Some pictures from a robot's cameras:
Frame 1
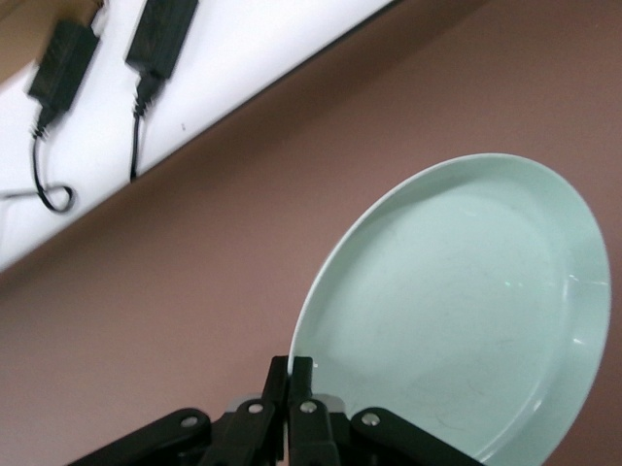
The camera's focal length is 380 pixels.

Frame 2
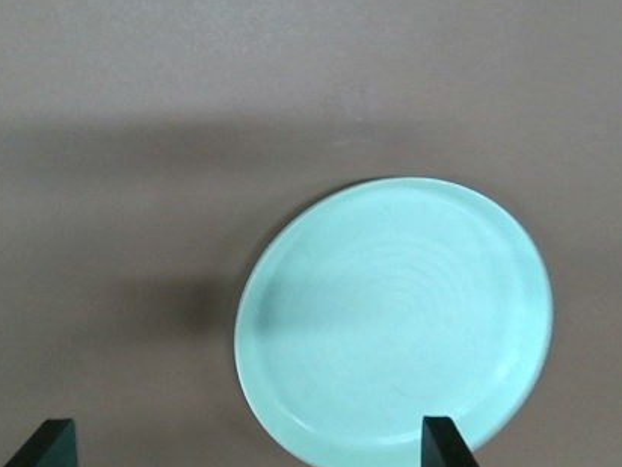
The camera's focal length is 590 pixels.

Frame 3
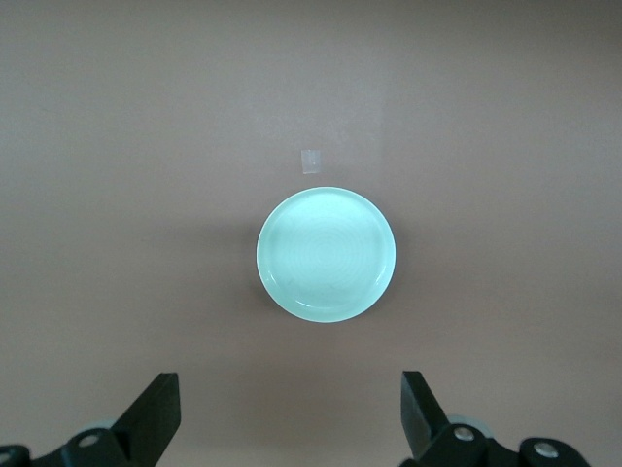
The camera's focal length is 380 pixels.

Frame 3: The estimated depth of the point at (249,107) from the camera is 47.9 cm.
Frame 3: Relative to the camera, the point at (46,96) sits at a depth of 47.3 cm.
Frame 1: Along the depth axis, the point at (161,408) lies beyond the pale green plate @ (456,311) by 18.8 cm.
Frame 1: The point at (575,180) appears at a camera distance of 29.2 cm.
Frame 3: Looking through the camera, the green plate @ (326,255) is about 51.7 cm away.
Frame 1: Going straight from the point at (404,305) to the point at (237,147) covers 26.8 cm.
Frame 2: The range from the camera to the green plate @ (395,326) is 35.4 cm.
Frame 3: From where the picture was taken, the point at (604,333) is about 54.2 cm away.
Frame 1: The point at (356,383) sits 17.1 cm from the camera.
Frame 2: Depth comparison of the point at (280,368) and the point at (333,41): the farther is the point at (280,368).
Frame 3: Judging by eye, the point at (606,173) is 50.0 cm from the camera.
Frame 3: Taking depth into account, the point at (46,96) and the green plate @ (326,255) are 41.2 cm apart.
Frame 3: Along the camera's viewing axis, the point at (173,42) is 46.2 cm out.
